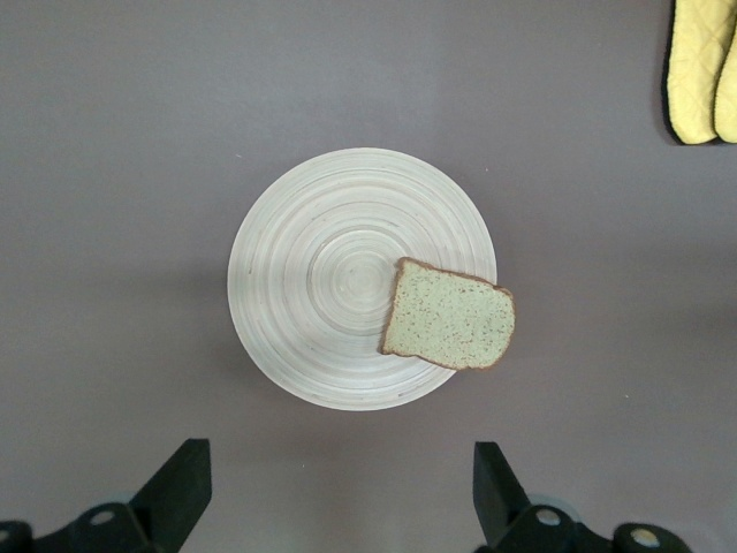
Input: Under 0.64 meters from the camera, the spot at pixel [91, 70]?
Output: Yes
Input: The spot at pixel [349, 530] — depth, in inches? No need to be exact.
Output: Roughly 24 inches
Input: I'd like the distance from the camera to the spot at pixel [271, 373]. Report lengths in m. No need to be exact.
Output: Roughly 0.50 meters
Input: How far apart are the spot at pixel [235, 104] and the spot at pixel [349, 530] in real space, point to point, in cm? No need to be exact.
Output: Roughly 55 centimeters
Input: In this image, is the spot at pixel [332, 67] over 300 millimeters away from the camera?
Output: Yes
